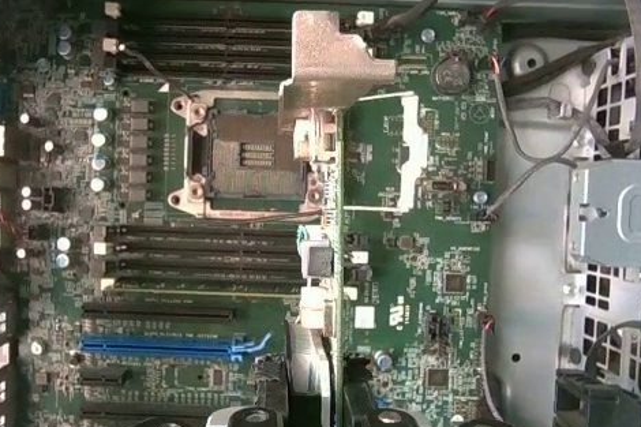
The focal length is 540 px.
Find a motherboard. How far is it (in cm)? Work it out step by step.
Position in the image: (192, 239)
Edge pixels: (18, 235), (487, 235)
Span in pixels = 487 - 18 = 469 px
Actual span: about 27.8 cm
Depth = focal length * actual span / span in pixels = 540 * 27.8 / 469 = 32.0 cm
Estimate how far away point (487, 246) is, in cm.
32.3
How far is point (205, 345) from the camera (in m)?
0.321
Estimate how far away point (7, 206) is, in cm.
31.2
